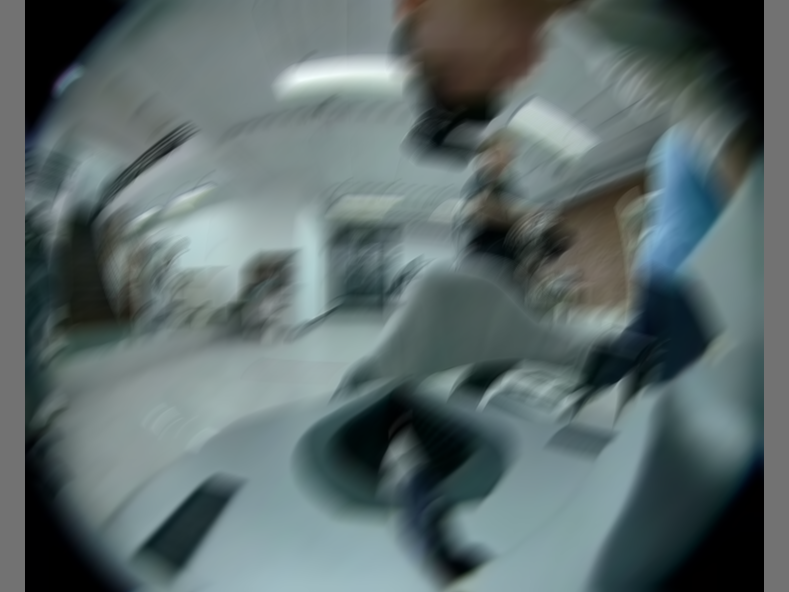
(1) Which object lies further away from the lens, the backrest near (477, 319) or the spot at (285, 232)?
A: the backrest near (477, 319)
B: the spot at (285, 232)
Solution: B
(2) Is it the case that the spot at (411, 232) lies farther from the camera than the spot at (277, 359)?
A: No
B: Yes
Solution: B
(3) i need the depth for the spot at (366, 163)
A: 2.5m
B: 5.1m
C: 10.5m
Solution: A
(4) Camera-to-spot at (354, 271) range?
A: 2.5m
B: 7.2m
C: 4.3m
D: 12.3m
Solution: C
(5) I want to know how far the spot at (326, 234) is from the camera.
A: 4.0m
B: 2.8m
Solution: A
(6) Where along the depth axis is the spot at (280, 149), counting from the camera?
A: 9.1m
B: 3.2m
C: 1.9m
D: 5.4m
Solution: C
